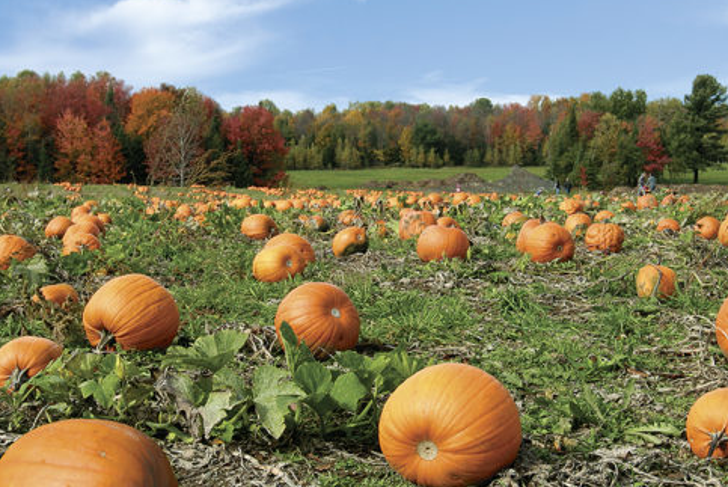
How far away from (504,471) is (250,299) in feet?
14.4

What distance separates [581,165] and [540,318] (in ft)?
178

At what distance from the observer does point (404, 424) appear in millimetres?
3457

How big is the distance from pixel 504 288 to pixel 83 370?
15.7 ft

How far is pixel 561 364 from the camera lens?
546cm

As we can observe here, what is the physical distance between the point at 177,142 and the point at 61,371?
28106mm

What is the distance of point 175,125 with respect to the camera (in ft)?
96.8

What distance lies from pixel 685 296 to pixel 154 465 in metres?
6.02

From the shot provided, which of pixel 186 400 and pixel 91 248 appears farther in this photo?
pixel 91 248

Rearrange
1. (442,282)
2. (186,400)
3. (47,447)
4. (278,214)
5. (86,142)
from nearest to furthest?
(47,447) < (186,400) < (442,282) < (278,214) < (86,142)

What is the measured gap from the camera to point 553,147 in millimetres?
66554

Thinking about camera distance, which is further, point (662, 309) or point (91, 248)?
point (91, 248)

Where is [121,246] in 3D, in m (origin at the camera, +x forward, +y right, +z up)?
(9.30, -3.25, -0.04)

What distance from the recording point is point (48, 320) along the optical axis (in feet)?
19.5

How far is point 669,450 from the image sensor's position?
392 cm

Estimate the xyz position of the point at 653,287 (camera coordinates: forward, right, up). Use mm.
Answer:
(7261, 3001, -458)

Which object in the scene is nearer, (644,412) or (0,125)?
(644,412)

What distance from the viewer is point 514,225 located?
1169 centimetres

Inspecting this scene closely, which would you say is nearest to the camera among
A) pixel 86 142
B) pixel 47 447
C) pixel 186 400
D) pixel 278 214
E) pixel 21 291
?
pixel 47 447

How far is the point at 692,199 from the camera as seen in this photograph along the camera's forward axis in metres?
16.3

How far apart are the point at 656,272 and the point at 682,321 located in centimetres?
97

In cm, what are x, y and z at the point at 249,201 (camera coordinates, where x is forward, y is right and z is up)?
(1590, -260, 95)

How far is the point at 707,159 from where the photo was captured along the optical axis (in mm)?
67930
